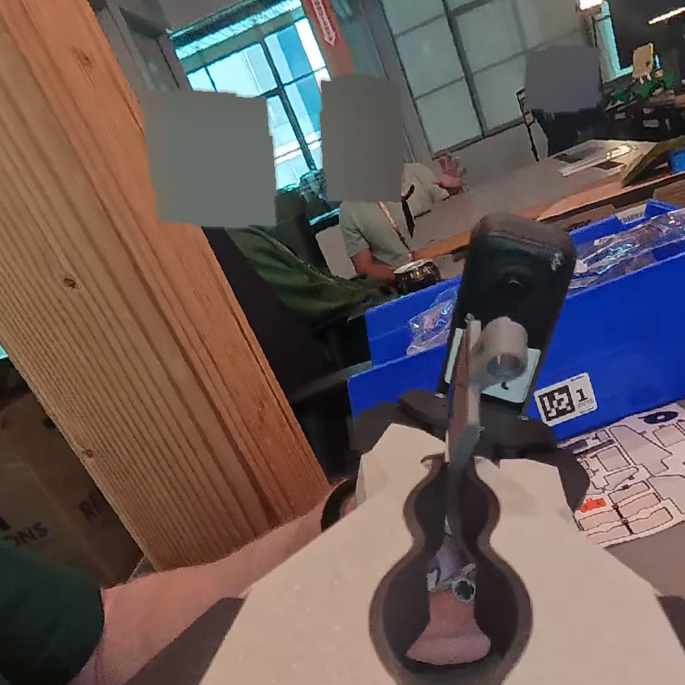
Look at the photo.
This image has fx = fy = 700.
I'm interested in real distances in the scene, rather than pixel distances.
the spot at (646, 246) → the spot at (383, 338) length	282 mm
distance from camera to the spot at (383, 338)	700 mm
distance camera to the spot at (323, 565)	97 mm
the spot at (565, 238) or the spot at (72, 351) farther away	the spot at (72, 351)
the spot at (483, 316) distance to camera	314 mm
